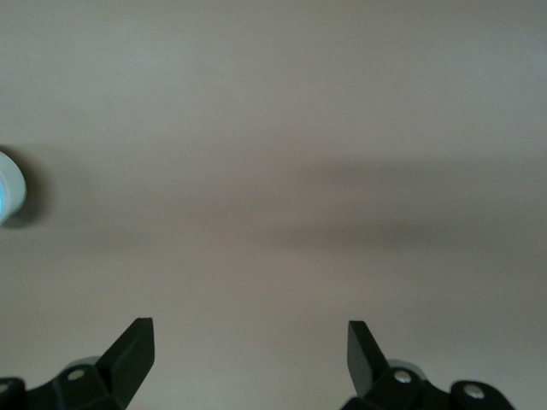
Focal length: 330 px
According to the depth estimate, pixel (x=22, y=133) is 44.1 centimetres from the camera.
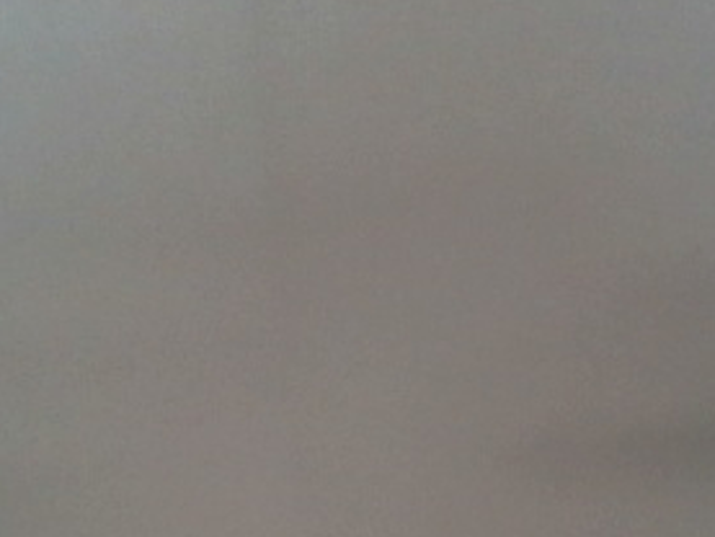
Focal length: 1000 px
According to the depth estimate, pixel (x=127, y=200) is 58.5 centimetres from the camera.
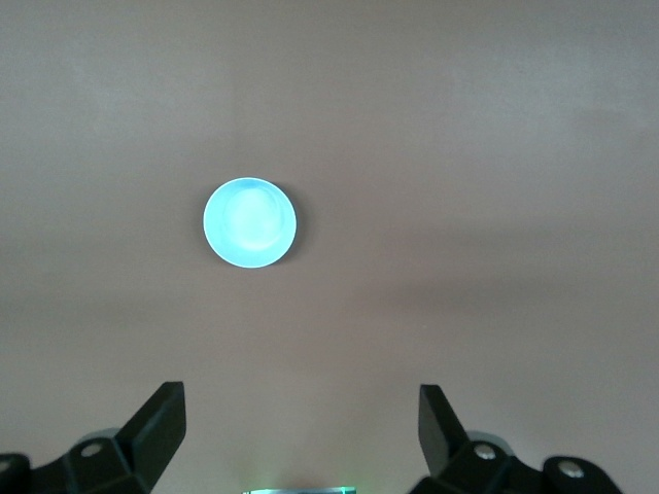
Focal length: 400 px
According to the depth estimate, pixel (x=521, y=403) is 65.4 centimetres from the camera.
